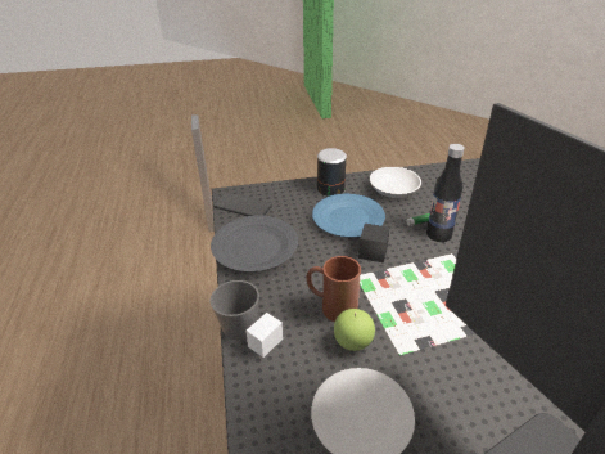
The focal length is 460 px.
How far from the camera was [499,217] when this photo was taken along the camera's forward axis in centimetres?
56.8

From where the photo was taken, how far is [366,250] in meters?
1.004

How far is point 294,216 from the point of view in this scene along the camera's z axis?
115.3 centimetres

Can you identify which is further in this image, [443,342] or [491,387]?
[443,342]

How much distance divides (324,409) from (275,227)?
477mm

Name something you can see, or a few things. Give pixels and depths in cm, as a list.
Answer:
- cup (233, 304): 88.5 cm
- phone (242, 205): 118.2 cm
- plate (347, 214): 115.1 cm

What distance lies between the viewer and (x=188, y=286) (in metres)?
2.280

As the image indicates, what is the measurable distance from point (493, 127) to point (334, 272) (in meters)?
0.442

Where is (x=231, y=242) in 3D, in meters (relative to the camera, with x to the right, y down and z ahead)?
(-0.163, 0.035, 1.070)

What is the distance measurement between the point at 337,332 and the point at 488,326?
0.261 m

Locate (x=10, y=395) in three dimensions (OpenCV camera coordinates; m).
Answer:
(-1.123, 0.647, 1.831)

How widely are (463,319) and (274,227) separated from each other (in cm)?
52.9

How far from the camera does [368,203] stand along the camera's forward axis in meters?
1.168

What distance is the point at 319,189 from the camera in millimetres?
1222

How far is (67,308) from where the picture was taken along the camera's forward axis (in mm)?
2183

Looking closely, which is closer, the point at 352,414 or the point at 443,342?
the point at 352,414

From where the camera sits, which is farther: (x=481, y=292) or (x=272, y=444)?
(x=272, y=444)

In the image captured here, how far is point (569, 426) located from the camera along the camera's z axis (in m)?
0.711
